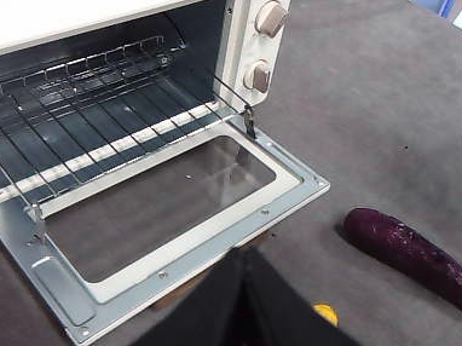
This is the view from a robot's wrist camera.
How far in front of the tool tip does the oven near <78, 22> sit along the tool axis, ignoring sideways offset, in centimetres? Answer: approx. 33.1 centimetres
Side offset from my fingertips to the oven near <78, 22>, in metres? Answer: 0.129 metres to the left
